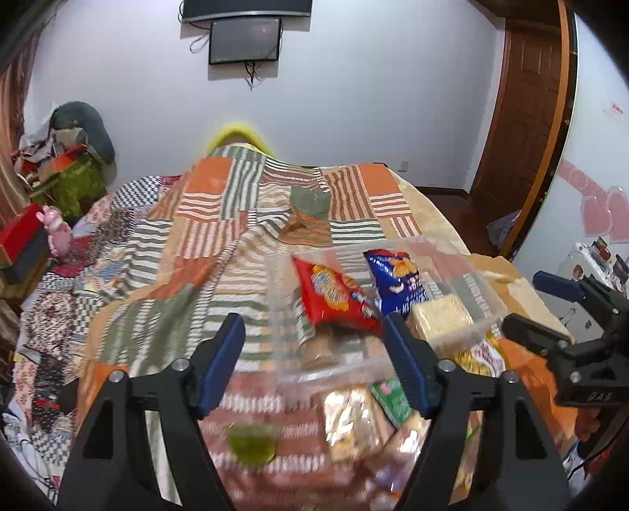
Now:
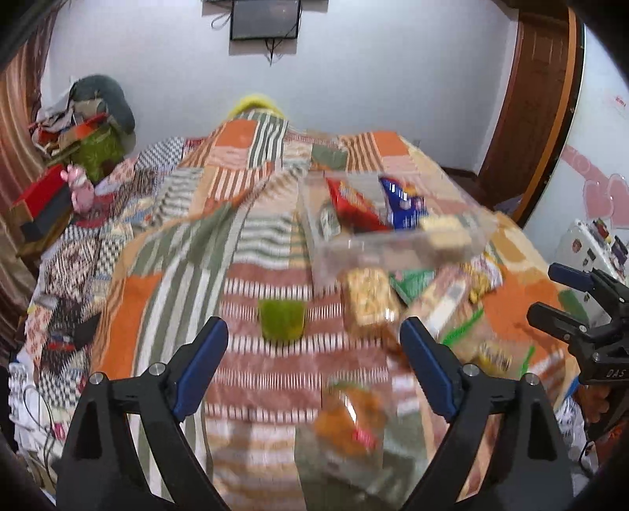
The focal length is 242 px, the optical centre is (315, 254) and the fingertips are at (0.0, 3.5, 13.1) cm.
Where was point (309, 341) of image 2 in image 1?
[283, 461]
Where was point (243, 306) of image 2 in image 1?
[210, 422]
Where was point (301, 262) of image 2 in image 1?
[273, 365]
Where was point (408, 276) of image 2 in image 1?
[396, 387]
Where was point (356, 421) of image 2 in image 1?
out of view
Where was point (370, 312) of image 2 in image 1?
[347, 448]
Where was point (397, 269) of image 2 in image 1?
[383, 377]
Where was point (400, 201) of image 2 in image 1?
[390, 285]
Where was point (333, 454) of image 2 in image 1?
out of view
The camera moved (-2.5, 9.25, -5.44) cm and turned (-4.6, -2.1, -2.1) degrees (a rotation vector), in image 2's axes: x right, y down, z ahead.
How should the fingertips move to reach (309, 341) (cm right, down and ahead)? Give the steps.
In image 1: (283, 461)
Lens distortion: too large to triangulate
Estimated depth: about 23.7 cm
Right of the camera: about -0.6 cm
Down from the camera: about 8.9 cm
From the fingertips = (right, down, depth) - fingertips = (-0.6, 8.9, 23.7) - (0.0, 3.5, 13.1) = (-0.6, 5.4, 10.6) cm
Between the fingers? no
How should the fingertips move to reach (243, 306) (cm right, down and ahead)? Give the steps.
In image 1: (210, 422)
Lens distortion: too large to triangulate
Estimated depth: about 26.0 cm
Right of the camera: about -8.1 cm
Down from the camera: about 5.9 cm
From the fingertips = (right, down, depth) - fingertips = (-8.1, 5.9, 26.0) - (0.0, 3.5, 13.1) = (-8.1, 2.4, 12.9) cm
Between the fingers? no
